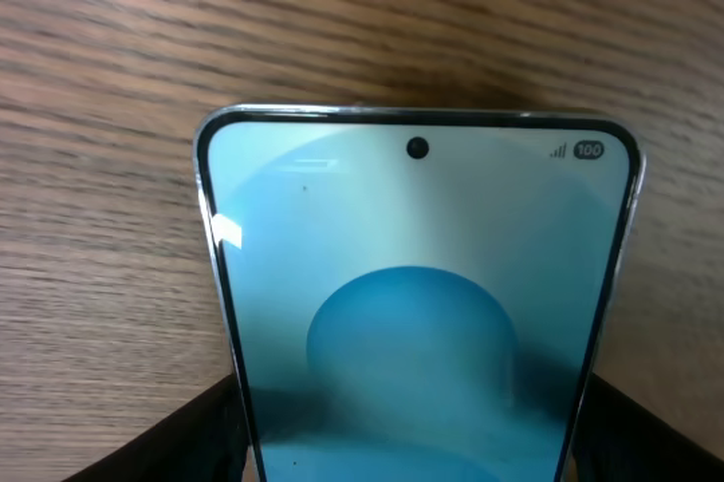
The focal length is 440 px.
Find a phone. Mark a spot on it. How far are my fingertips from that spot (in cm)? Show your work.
Where the fingertips would meet: pixel (409, 395), depth ≈ 9.5 cm
Phone: pixel (417, 228), depth ≈ 6.7 cm
Forward = object depth - fingertip depth = 6.7 - 9.5 = -2.8 cm
Right of the fingertips ≈ 0.2 cm
Down from the fingertips ≈ -3.6 cm
Total distance = sqrt(forward^2 + right^2 + down^2) = sqrt((-2.8)^2 + 0.2^2 + (-3.6)^2) = 4.6 cm
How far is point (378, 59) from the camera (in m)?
0.07
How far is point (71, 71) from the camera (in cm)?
6.7
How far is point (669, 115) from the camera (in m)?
0.08
